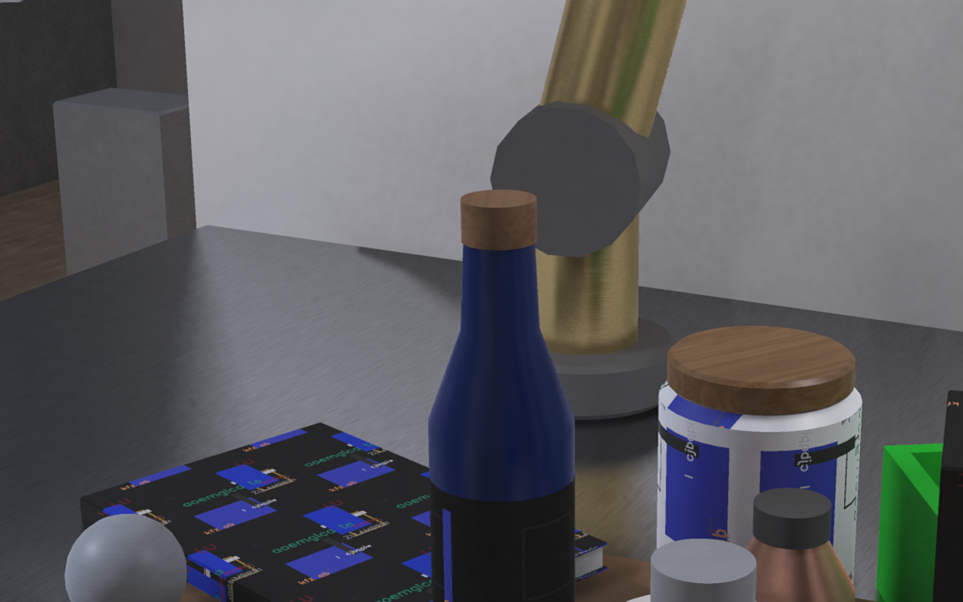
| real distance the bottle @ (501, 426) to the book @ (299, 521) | 26.8 centimeters |
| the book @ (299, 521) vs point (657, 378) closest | The book @ (299, 521) |
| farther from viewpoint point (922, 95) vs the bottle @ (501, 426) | Point (922, 95) |
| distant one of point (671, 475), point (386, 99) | Point (386, 99) |
